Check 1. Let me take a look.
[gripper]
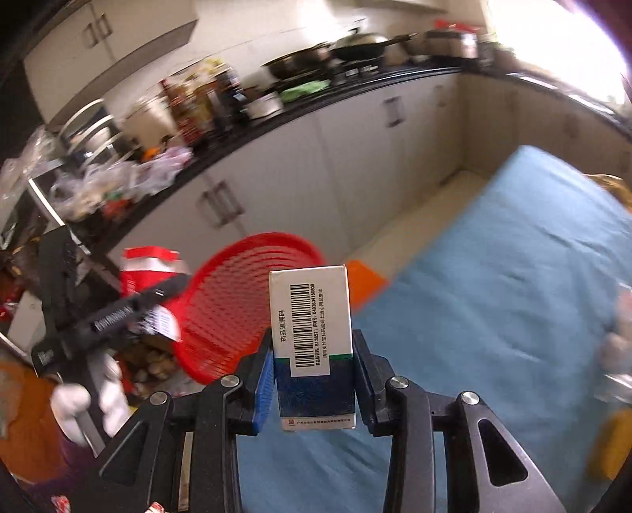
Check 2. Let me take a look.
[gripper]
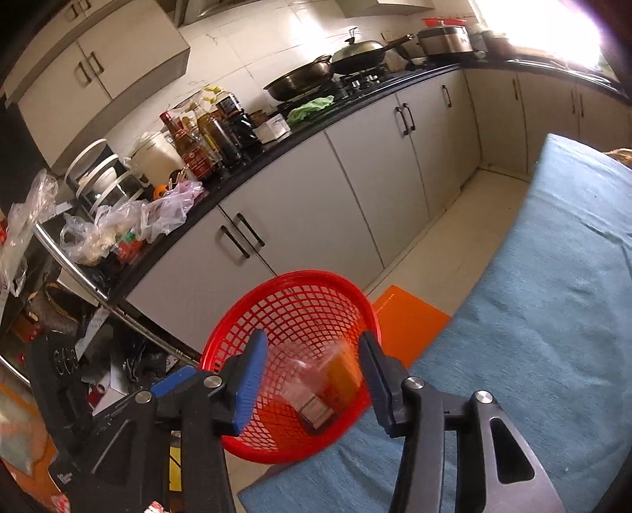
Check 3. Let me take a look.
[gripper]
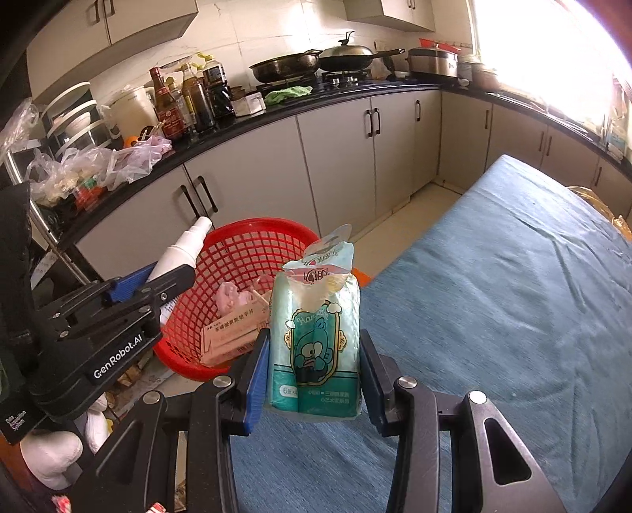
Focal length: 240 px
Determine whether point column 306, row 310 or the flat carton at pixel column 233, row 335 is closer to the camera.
In this photo, of point column 306, row 310 and the flat carton at pixel column 233, row 335, the one closer to the camera is point column 306, row 310.
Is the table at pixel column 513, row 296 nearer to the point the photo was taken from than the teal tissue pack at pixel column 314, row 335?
no
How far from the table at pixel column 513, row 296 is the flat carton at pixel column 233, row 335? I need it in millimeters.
Going straight from the flat carton at pixel column 233, row 335 to the table at pixel column 513, row 296 covers 295 millimeters.
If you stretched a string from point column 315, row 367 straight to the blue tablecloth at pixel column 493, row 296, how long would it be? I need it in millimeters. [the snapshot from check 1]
The segment joining point column 315, row 367 and the blue tablecloth at pixel column 493, row 296 has a length of 180 millimeters.
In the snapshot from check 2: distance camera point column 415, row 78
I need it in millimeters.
Point column 415, row 78 appears at a camera distance of 714 millimeters.
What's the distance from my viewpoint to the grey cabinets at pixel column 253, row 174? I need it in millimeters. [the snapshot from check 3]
Measured from the camera, the grey cabinets at pixel column 253, row 174 is 696 millimeters away.
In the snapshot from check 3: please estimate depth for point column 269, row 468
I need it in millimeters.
Along the camera's viewing axis, point column 269, row 468 is 119 millimeters out.
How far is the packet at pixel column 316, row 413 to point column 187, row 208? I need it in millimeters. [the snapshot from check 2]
Straight-line distance, the packet at pixel column 316, row 413 to point column 187, row 208: 540 millimeters.
